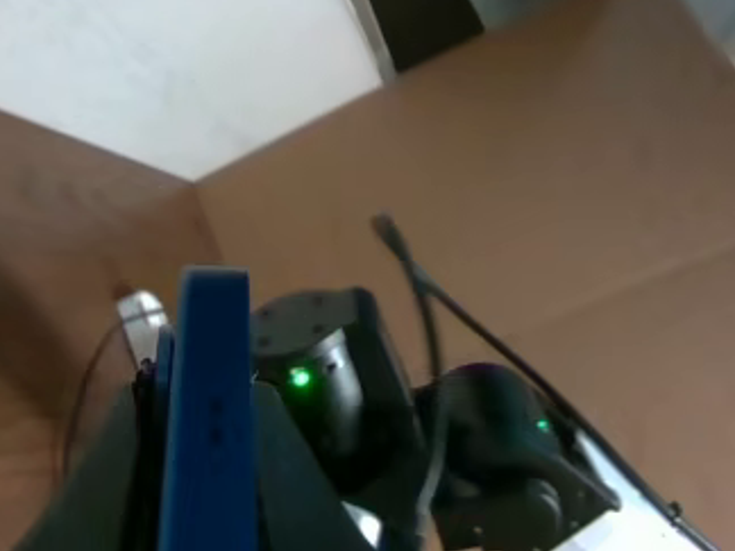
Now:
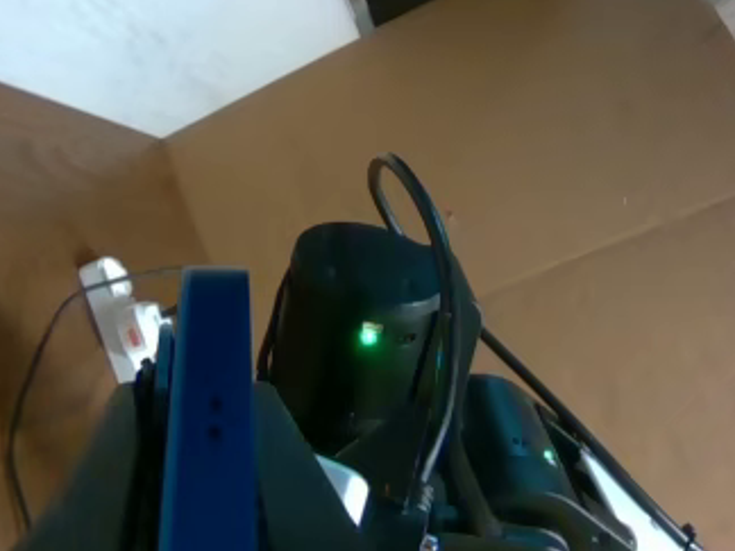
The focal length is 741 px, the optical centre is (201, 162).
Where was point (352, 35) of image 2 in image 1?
[375, 81]
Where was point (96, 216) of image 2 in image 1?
[133, 253]
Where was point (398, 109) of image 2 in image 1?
[420, 153]
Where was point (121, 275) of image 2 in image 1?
[156, 308]
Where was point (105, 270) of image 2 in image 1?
[142, 303]
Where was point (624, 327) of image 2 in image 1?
[648, 365]
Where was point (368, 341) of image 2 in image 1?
moved
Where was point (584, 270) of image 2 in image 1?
[606, 309]
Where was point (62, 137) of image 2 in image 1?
[101, 178]
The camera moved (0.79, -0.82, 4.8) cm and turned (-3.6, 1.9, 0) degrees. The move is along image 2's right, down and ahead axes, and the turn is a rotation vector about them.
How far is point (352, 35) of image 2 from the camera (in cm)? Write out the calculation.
In image 1: (375, 81)
Lens distortion: small
Corrected for the turn = (375, 81) rotated by (3.6, -1.9, 0) degrees = (351, 34)
Disparity in x = 351 − 352 = -1 px, too small to triangulate
Estimated depth ≈ 107.2 cm
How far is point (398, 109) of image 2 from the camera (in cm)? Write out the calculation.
In image 1: (420, 153)
Lens distortion: small
Corrected for the turn = (420, 153) rotated by (3.6, -1.9, 0) degrees = (394, 107)
Disparity in x = 394 − 398 = -4 px, too small to triangulate
Estimated depth ≈ 105.3 cm
